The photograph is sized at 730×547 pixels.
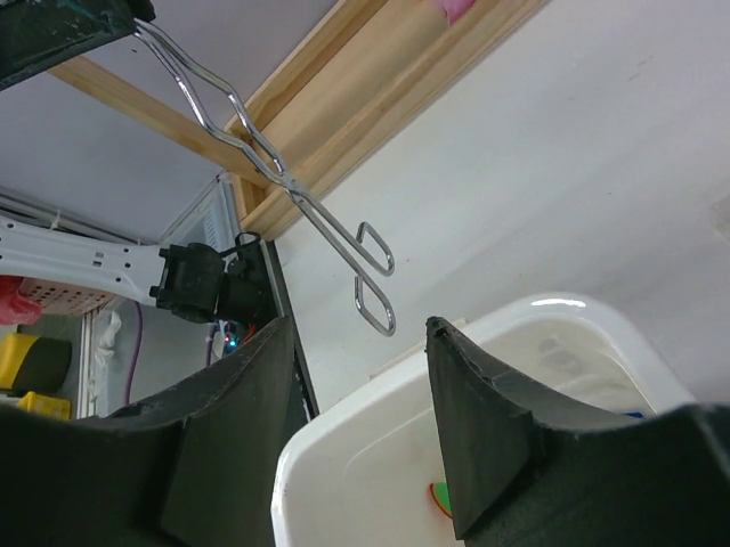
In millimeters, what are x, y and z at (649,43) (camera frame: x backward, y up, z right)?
(-393, 206, 254)

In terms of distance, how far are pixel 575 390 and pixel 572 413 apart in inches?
12.04

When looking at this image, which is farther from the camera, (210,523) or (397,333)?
(397,333)

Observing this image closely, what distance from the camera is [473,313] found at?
1.380 feet

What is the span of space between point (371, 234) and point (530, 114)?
21.1cm

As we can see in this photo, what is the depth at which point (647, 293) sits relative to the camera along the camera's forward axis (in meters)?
0.34

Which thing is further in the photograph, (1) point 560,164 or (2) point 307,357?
(2) point 307,357

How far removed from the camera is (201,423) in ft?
0.21

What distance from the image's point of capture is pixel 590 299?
197mm

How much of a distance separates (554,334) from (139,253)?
44.9 centimetres

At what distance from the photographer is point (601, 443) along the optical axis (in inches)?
1.77

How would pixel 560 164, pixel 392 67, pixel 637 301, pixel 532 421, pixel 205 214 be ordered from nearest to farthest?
pixel 532 421 < pixel 637 301 < pixel 560 164 < pixel 392 67 < pixel 205 214

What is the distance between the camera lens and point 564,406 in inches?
2.97

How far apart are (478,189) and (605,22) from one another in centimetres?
19.7

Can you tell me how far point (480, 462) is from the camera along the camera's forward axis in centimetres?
8.2

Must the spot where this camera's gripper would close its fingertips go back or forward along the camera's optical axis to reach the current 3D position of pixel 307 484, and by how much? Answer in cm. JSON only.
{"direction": "forward", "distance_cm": 13.3}

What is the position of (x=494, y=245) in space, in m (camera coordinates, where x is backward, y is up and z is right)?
(-0.429, 0.028, 0.125)

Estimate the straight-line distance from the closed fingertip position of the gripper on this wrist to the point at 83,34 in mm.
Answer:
153

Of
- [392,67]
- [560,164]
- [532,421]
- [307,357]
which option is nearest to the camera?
[532,421]

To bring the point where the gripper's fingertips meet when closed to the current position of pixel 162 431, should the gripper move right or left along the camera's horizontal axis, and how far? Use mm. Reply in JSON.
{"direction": "left", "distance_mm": 23}

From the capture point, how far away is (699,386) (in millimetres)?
300

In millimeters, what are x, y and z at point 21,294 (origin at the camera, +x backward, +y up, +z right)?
(-816, -36, -637)

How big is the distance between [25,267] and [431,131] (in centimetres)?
46.2

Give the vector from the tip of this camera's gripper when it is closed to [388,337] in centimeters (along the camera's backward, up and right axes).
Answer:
(-32.5, -5.0, 2.7)

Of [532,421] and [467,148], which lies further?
[467,148]

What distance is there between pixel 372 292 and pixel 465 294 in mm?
116

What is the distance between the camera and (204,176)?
0.81 metres
